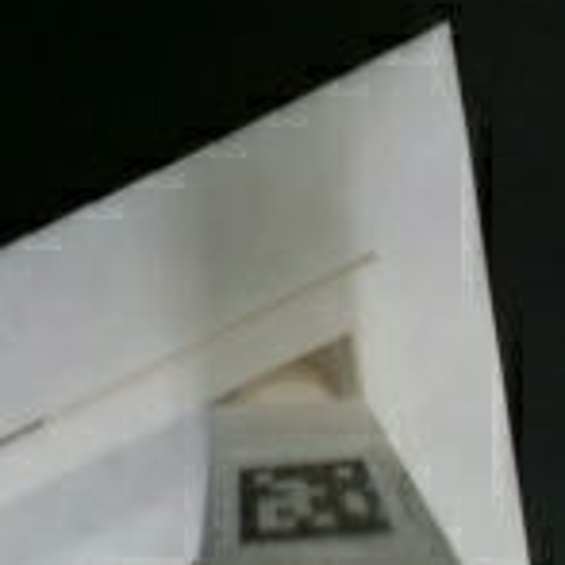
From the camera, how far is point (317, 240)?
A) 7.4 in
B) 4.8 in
B)
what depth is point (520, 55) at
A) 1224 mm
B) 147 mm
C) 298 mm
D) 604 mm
B)
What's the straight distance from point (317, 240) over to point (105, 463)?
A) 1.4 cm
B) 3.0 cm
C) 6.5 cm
C)
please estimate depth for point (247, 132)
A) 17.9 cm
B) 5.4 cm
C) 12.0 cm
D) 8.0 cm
C)
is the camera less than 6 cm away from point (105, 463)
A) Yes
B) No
B)
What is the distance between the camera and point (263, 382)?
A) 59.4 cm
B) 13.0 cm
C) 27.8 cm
B)
